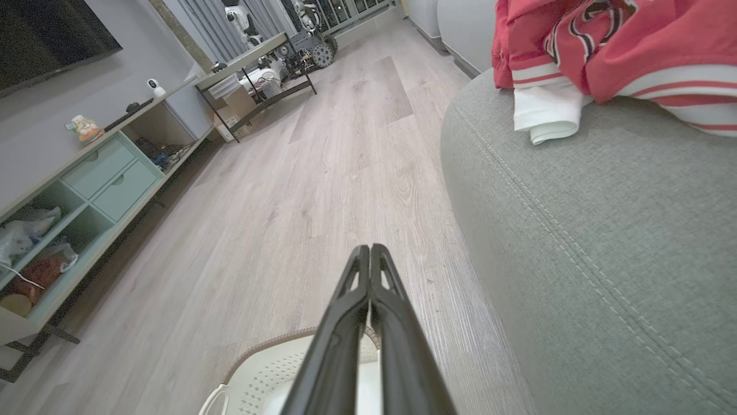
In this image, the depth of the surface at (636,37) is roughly 0.20 meters.
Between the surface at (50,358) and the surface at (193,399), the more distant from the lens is the surface at (50,358).
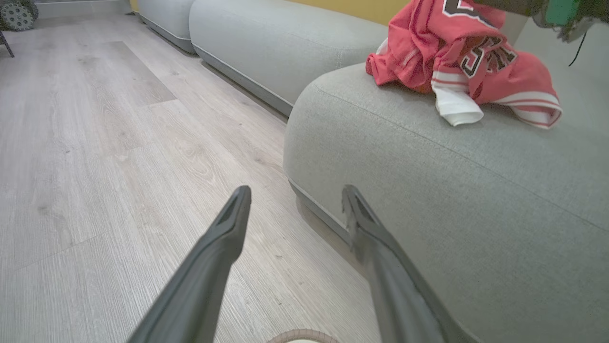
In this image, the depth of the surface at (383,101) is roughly 0.37 meters.
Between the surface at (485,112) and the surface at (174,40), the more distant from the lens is the surface at (174,40).
